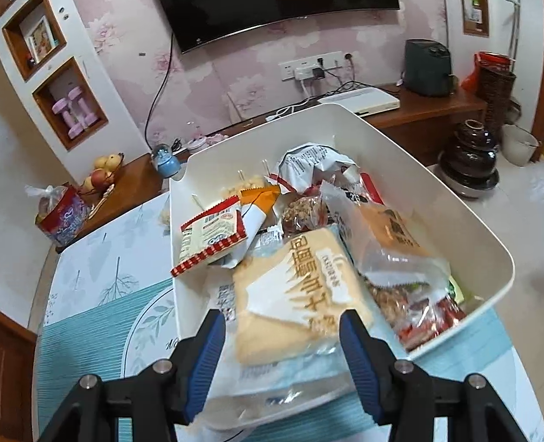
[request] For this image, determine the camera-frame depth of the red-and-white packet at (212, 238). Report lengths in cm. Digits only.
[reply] 20.8
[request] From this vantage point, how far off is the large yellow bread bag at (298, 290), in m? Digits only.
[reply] 0.171
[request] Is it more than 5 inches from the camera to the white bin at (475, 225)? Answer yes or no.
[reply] Yes.
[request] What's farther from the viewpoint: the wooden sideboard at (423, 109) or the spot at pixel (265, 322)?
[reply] wooden sideboard at (423, 109)
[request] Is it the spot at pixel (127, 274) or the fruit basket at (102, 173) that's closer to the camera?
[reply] spot at pixel (127, 274)
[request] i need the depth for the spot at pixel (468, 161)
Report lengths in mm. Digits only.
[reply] 949
